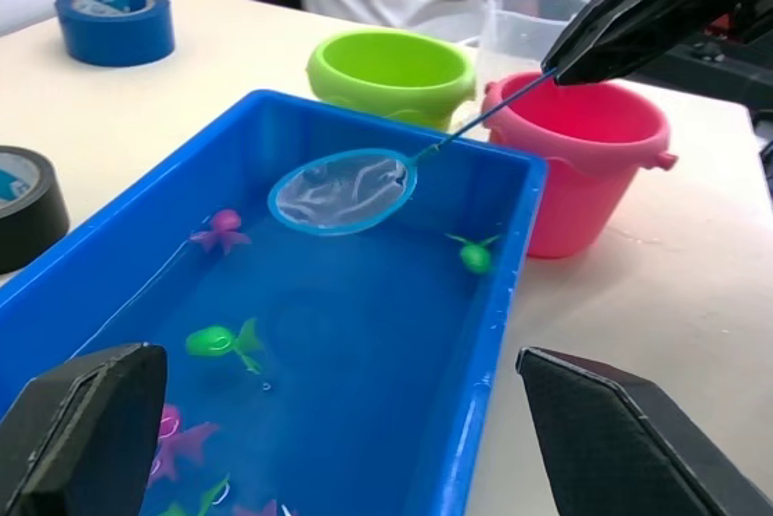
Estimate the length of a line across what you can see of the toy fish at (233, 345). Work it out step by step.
Physical span ≈ 4.1 cm
Endpoints: (186, 342), (262, 347)
Span in the image = sqrt((262 - 186)^2 + (347 - 342)^2) = 76 px
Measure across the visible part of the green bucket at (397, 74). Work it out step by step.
Physical span ≈ 11.8 cm
Endpoints: (312, 53), (475, 94)
Span in the image = sqrt((475 - 312)^2 + (94 - 53)^2) = 168 px
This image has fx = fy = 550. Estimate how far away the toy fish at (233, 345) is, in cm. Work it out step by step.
Depth = focal length * physical span / span in the image = 550 * 4.1 / 76 = 29.7 cm
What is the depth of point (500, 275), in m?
0.249
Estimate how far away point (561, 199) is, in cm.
34.3
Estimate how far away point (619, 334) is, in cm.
34.7
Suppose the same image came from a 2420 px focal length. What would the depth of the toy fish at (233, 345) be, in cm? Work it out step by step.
Depth = focal length * physical span / span in the image = 2420 * 4.1 / 76 = 130.6 cm
